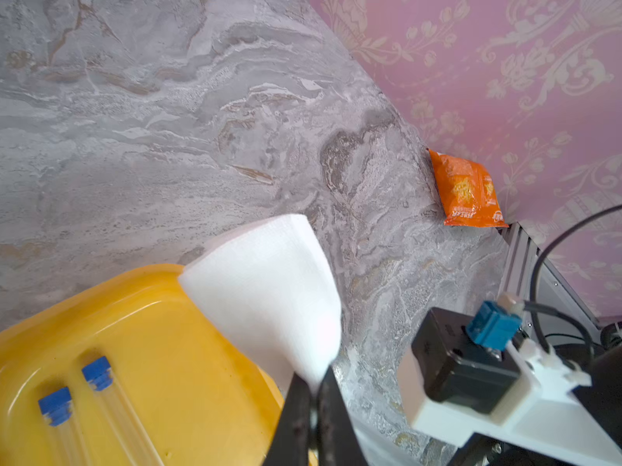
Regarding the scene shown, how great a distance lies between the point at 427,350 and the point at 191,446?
21.0cm

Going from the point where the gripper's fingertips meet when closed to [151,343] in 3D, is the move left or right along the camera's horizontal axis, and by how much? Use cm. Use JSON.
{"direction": "left", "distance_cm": 13.6}

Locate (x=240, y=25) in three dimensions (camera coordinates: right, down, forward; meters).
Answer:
(-0.104, -0.288, 0.385)

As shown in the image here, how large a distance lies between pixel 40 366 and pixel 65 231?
99 millimetres

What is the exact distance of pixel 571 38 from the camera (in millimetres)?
362

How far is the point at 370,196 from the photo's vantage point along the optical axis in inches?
15.42

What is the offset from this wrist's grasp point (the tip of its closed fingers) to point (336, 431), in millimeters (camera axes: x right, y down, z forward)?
(5, -3, -30)

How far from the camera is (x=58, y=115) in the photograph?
0.821 feet

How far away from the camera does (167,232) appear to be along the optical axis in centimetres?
26.0

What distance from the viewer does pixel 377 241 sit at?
37.1 cm

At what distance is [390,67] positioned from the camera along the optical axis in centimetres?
52.6

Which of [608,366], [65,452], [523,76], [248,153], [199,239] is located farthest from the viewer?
[523,76]

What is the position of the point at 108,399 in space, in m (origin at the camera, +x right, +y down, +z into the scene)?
(-0.154, 0.119, 0.202)

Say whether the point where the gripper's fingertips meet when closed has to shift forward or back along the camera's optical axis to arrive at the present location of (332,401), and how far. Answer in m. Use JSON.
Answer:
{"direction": "back", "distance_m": 0.021}

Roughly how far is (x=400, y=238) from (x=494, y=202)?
193 millimetres

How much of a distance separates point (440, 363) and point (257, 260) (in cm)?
8.5

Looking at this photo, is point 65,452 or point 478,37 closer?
point 65,452

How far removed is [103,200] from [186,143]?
0.324 ft

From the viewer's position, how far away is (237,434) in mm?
231

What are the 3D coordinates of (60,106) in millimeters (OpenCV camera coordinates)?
(-241, -114, 253)

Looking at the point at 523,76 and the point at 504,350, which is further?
the point at 523,76

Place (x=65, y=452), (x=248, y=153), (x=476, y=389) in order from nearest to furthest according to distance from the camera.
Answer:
1. (x=476, y=389)
2. (x=65, y=452)
3. (x=248, y=153)

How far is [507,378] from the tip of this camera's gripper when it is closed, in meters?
0.076

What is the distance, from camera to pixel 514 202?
1.752ft

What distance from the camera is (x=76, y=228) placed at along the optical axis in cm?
23.0

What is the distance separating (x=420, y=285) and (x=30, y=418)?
0.406 meters

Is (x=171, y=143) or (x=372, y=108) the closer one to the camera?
(x=171, y=143)
